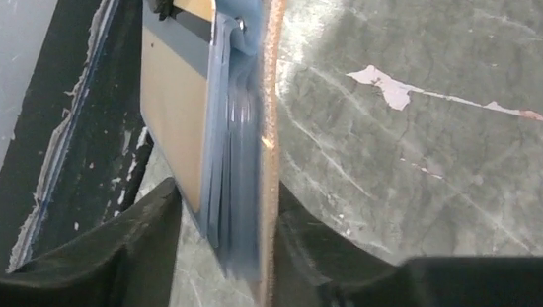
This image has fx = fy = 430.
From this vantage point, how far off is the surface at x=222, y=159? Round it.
10 centimetres
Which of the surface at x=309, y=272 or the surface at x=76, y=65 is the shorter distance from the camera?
the surface at x=309, y=272
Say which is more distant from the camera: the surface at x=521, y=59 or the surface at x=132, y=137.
the surface at x=132, y=137
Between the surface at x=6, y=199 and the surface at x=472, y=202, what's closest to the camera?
the surface at x=472, y=202
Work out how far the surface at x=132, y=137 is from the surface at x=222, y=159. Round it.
18 centimetres
